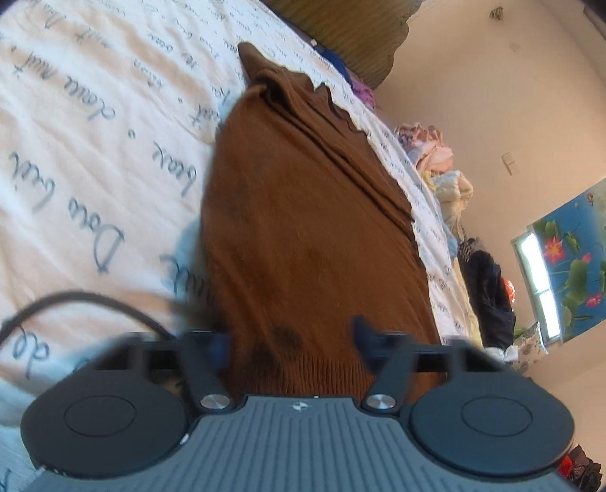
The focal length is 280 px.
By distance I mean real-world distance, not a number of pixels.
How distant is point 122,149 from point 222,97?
0.13 m

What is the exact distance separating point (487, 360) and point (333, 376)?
0.11m

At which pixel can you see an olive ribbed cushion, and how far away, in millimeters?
(349, 30), 1220 millimeters

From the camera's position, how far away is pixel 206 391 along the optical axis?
64mm

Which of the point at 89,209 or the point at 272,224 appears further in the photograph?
the point at 272,224

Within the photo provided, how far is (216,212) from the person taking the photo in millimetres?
163

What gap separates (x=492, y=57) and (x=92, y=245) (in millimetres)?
2721

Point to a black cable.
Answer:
[94,298]

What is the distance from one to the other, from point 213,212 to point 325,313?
0.345 ft

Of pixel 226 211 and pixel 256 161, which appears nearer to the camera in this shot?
pixel 226 211

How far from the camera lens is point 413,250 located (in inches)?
18.39

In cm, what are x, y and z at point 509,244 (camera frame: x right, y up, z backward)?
(172.4, 9.9, -184.8)

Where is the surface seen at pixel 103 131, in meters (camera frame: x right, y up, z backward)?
(-0.111, 0.071, -0.121)

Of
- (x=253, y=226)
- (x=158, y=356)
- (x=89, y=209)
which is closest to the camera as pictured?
(x=158, y=356)

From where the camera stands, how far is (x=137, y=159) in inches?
5.28

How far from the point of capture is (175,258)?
13.3cm

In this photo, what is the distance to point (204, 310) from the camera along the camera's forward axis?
0.14m

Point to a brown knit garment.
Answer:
(303, 211)

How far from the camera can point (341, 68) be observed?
1.00m

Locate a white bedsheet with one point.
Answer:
[94,132]

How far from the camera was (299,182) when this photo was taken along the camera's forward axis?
0.26 meters
